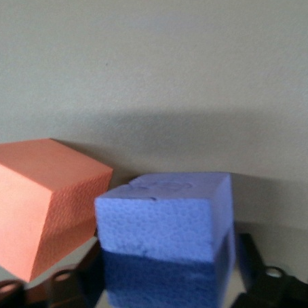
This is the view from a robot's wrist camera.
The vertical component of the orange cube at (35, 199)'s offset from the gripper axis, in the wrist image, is 3.4 cm up.
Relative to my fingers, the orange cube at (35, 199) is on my left.
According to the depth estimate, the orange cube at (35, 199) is 13.8 cm from the camera.
